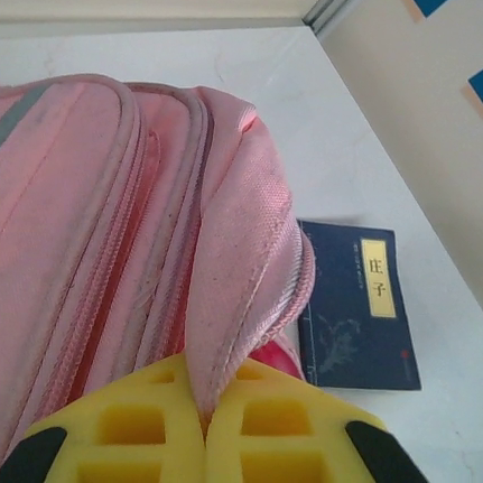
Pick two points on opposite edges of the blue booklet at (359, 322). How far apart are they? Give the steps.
True size ≈ 18.2 cm
Opposite edges: (359, 228), (359, 387)
Apparent size = 387 − 228 = 159 px
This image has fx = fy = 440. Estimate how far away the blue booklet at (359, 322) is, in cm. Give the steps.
Distance = focal length × true size / apparent size = 440 × 18.2 / 159 = 50.4 cm
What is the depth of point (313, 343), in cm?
45.8
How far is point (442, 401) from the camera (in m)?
0.518
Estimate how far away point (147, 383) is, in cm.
7.8
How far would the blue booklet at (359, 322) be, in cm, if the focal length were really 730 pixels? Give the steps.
Distance = focal length × true size / apparent size = 730 × 18.2 / 159 = 83.6 cm
